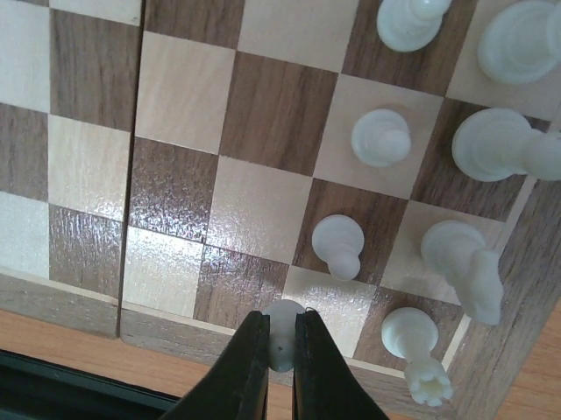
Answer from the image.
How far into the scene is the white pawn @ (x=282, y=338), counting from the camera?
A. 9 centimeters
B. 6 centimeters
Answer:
A
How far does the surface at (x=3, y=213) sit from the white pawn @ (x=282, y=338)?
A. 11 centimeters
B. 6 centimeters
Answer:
A
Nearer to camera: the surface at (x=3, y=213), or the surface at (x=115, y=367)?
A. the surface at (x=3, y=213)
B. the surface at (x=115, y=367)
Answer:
A
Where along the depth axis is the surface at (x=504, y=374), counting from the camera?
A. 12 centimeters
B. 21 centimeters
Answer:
A
